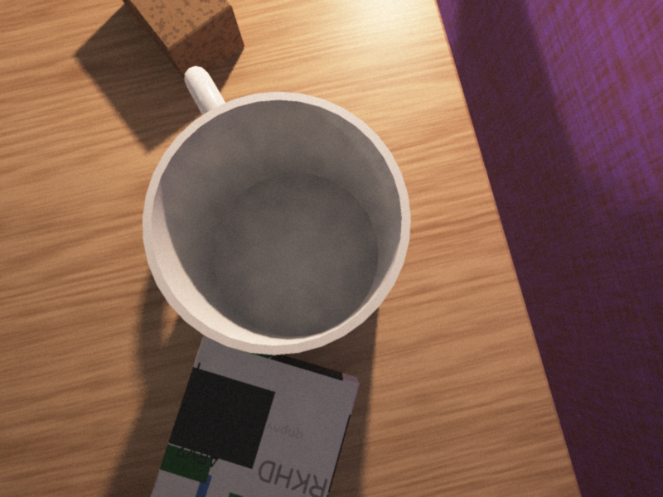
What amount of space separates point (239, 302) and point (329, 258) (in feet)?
0.166

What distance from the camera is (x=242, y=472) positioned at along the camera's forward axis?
210 mm

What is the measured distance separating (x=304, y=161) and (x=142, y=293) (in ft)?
0.354

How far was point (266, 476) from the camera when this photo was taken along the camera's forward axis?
21.0 cm

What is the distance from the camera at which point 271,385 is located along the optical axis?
0.707 ft

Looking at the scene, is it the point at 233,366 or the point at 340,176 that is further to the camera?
the point at 340,176

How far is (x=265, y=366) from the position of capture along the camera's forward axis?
0.217m

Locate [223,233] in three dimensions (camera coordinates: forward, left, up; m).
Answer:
(0.251, 0.056, 0.008)

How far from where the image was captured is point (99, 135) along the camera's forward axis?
10.35 inches

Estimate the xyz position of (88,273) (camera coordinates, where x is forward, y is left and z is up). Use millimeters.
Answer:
(252, 126, -13)

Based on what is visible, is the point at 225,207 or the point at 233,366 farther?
the point at 225,207

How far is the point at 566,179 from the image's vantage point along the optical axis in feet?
0.995

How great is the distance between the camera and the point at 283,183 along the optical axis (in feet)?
0.835

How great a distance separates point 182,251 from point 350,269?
0.286 ft

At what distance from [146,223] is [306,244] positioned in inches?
3.90

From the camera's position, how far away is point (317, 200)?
25.3 cm

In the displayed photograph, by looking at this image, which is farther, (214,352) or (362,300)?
(362,300)
